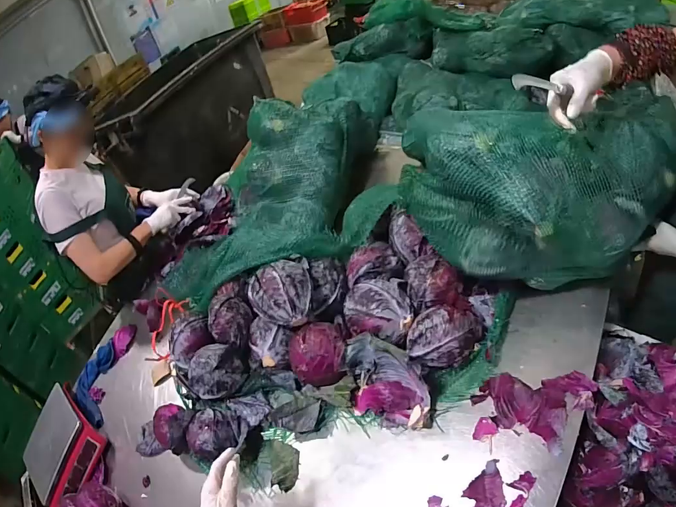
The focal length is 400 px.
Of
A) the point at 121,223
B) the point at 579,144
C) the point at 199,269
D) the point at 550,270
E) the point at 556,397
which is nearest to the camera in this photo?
the point at 579,144

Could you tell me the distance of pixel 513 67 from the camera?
3.953 feet

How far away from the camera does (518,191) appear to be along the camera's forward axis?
0.529m

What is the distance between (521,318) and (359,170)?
632 mm

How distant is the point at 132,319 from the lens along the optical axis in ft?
3.586

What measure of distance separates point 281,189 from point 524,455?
81.3 cm

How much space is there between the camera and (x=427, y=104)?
1.100 meters

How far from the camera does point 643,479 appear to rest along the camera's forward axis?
50.1cm

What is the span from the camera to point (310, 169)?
3.194ft

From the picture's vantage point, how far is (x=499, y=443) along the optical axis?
1.797 ft

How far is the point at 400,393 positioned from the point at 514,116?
503mm

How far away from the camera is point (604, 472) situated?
0.509 metres

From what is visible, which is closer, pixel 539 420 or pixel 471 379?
pixel 539 420

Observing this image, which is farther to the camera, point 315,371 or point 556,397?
point 315,371

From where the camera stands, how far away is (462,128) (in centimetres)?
58.4

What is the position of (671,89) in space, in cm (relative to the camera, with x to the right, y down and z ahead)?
(127.9, -68.9, 107.2)

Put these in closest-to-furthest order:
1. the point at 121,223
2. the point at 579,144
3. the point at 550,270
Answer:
the point at 579,144, the point at 550,270, the point at 121,223

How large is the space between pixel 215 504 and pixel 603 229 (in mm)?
691

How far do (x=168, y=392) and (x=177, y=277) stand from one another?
11.57 inches

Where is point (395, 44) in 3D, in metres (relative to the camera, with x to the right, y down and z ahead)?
(0.190, -0.837, 1.433)

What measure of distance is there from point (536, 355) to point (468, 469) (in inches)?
9.42

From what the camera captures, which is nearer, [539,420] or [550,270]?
[539,420]

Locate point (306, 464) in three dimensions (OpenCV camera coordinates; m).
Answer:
(-0.075, 0.371, 0.641)
